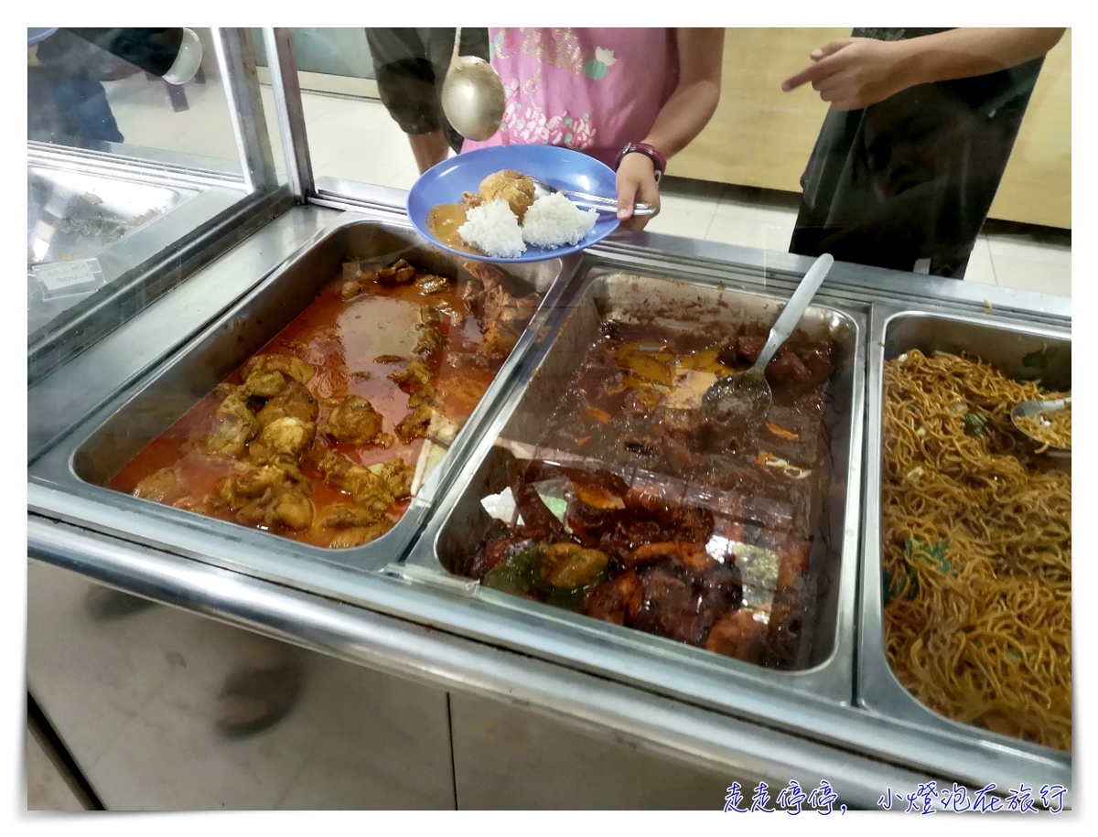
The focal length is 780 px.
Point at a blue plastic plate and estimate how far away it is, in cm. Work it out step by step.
Position in the image: (520, 160)
Edge pixels: (410, 191), (616, 187)
Size in the image = √((616 - 410)² + (191 - 187)²) = 206 px
Actual size ≈ 23.9 cm
Depth = focal length · actual size / size in the image = 780 · 23.9 / 206 = 90.5 cm
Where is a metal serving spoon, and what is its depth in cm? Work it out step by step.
Position in the image: (752, 380)
Edge pixels: (724, 417), (829, 255)
Size in the image = √((829 - 724)² + (417 - 255)²) = 193 px
Actual size ≈ 20.2 cm
Depth = focal length · actual size / size in the image = 780 · 20.2 / 193 = 81.6 cm
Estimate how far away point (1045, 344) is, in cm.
81.5
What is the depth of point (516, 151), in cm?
89.6
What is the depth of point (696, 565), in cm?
64.6
